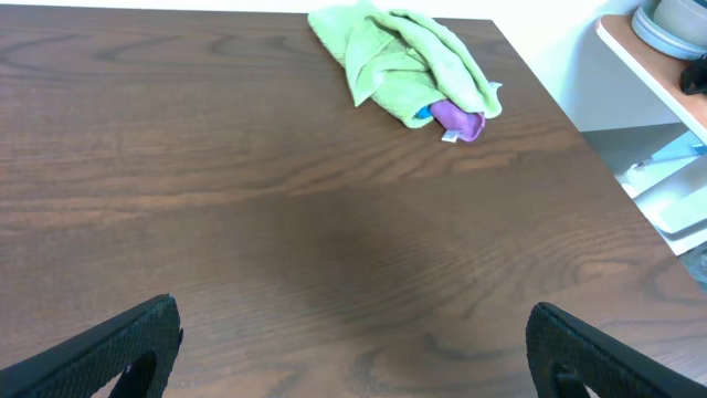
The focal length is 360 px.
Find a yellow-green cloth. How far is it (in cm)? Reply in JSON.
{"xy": [405, 60], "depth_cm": 47.9}
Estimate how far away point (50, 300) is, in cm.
30.0
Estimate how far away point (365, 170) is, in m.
0.446
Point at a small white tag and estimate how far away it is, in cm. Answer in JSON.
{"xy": [450, 136], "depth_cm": 49.0}
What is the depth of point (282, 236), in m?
0.376
